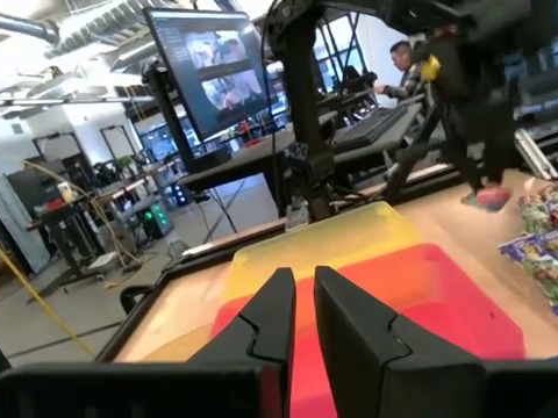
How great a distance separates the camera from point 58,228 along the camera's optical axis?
4161 mm

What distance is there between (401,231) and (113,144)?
530.9 cm

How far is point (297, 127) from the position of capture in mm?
699

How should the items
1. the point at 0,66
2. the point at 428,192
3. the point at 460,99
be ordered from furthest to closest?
the point at 0,66, the point at 428,192, the point at 460,99

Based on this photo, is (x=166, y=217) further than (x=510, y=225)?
Yes

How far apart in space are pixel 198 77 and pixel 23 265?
460.1 centimetres

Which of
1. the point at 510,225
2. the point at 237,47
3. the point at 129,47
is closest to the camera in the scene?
the point at 510,225

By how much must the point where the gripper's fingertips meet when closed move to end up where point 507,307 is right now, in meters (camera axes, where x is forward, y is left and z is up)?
(0.275, -0.225, -0.079)

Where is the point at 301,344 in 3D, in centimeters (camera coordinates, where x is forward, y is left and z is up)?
(44.5, -2.6, -16.1)

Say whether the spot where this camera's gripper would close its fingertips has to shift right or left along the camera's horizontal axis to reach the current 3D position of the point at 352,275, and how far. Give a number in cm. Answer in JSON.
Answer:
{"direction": "right", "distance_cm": 7.9}

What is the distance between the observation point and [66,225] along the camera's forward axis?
441.0cm

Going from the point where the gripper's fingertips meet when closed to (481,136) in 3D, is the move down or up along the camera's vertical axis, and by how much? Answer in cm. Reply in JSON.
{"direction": "up", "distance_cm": 10.0}

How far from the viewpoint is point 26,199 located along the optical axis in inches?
176.64

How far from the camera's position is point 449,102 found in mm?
441

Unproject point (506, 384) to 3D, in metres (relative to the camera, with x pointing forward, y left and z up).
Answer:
(0.036, -0.021, -0.017)

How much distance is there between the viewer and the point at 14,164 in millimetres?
4946

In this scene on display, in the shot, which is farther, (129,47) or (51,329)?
(129,47)

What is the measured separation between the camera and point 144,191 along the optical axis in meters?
4.838

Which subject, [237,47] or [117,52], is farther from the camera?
[117,52]

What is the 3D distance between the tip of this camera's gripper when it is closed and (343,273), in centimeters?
34.3

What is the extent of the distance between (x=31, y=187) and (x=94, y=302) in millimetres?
1952

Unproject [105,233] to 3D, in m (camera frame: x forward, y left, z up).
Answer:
(4.519, 2.131, -0.306)

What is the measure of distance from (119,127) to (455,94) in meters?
5.451

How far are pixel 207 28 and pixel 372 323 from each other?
1526 millimetres

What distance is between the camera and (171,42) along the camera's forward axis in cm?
120.4

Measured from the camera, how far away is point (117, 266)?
420.7 centimetres

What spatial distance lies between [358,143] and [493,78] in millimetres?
684
